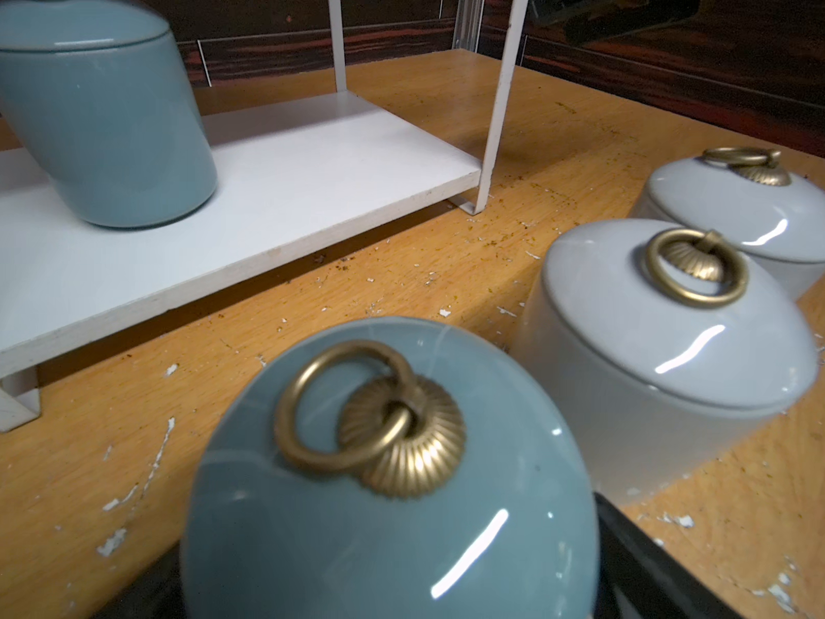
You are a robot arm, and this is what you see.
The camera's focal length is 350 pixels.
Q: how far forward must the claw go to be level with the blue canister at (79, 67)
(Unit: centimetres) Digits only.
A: 9.5
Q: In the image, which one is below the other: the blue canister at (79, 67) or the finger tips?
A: The finger tips.
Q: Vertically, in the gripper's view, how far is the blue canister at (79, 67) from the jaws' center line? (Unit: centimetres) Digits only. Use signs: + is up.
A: +10.6
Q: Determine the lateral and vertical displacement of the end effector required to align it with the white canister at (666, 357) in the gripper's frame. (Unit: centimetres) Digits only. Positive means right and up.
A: (+6.4, +4.0)
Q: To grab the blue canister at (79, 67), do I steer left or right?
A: left
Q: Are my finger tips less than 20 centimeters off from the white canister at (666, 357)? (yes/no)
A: Yes.
